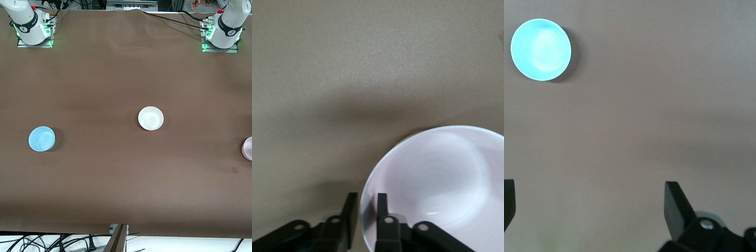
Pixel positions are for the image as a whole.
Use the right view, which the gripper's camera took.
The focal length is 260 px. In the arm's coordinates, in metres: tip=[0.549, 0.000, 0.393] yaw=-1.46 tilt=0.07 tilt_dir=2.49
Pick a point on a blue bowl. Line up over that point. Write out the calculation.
Blue bowl: at (542, 48)
Going straight down, the gripper lands at: (611, 90)
Error right in the picture: about -0.143 m
Error up in the picture: about 0.090 m
Picture right, in the arm's axes = (cos(yaw), sin(yaw)) = (cos(-1.46), sin(-1.46)) = (0.111, -0.994)
Picture up, in the arm's axes = (-sin(yaw), cos(yaw)) = (0.994, 0.111)
Move = error right * picture right + error up * picture up = -0.143 * (0.111, -0.994) + 0.090 * (0.994, 0.111) = (0.074, 0.152) m
Target = tip + move = (0.549, 0.000) + (0.074, 0.152) = (0.623, 0.152) m
Length of the move = sqrt(0.074^2 + 0.152^2) = 0.169 m
Lined up already (within 0.02 m)? 0.169 >= 0.02, so no
